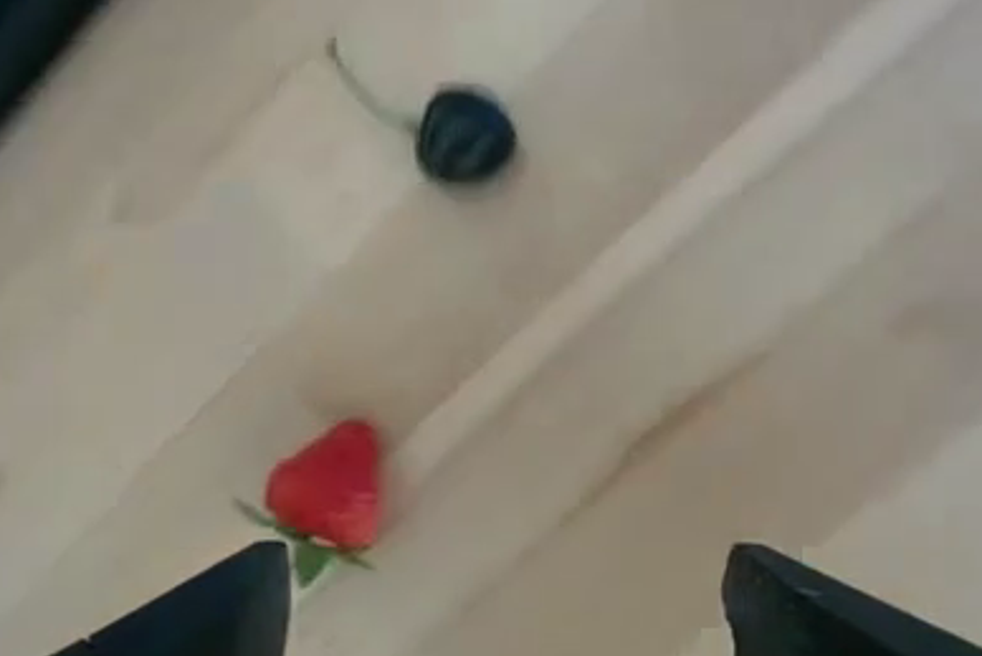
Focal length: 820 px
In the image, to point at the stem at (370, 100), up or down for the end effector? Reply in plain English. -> Looks like up.
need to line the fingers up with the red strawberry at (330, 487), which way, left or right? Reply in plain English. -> The red strawberry at (330, 487)? left.
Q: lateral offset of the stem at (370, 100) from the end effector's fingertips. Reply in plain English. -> Should be 0.025 m left.
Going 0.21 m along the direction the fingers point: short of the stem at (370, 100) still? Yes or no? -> no
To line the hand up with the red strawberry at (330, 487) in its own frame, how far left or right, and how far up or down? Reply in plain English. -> It's 0.035 m left and 0.028 m down in the gripper's frame.
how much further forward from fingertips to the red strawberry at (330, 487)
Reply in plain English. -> 0.099 m more.
